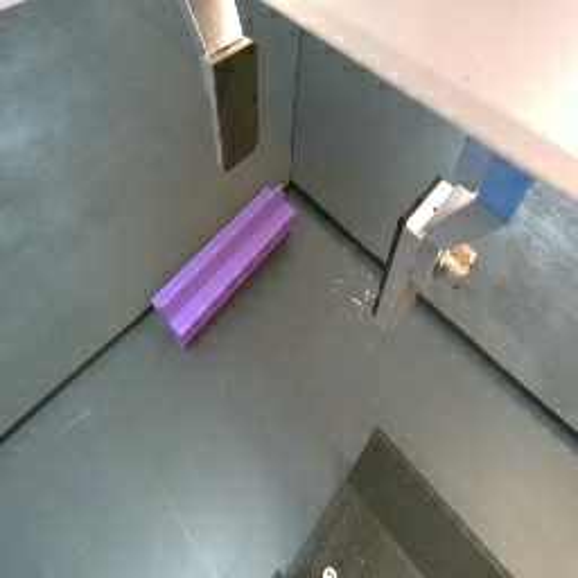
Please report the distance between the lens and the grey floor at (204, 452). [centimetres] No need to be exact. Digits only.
28
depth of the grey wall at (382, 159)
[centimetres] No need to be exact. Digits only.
35
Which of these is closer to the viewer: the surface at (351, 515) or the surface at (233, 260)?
surface at (351, 515)
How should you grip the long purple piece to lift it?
Across its narrow width, near the middle
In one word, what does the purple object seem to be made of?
Plastic
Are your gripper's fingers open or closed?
The gripper's fingers are open, with a wide gap between them.
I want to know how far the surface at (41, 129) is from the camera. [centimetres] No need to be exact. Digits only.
28
